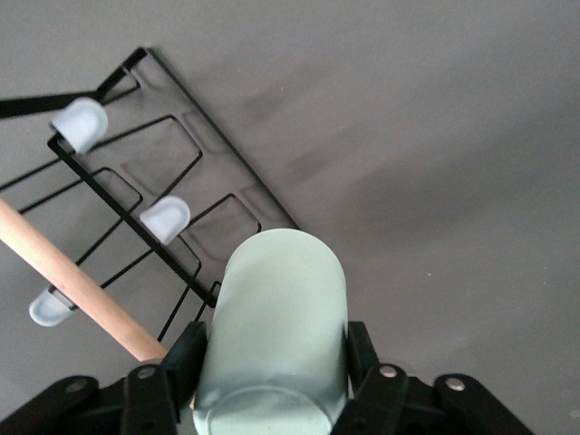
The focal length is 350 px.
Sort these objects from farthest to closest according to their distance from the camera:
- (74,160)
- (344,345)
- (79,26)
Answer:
(74,160)
(79,26)
(344,345)

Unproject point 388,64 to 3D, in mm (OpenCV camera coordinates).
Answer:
(82, -132, 300)

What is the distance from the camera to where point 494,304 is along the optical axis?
39.1cm

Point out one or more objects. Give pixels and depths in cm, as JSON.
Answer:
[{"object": "peg", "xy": [165, 217], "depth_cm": 18.7}, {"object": "grey-green cup", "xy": [275, 326], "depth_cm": 13.6}]

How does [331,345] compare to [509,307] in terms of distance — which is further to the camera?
[509,307]

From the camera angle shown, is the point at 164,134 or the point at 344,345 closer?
the point at 344,345

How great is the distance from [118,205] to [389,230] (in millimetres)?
272

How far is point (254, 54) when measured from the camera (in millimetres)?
298

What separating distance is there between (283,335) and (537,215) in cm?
33.7

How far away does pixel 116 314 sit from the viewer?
188 millimetres

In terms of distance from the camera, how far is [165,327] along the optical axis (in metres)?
0.40

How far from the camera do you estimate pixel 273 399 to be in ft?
0.38

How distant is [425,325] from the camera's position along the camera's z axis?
403 millimetres

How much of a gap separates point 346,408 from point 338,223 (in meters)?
0.27

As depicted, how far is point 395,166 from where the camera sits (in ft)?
1.09

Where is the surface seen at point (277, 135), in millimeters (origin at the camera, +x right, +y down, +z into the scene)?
(-14, -77, 323)

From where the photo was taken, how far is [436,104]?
312mm

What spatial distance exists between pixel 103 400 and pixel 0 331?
42.2 centimetres
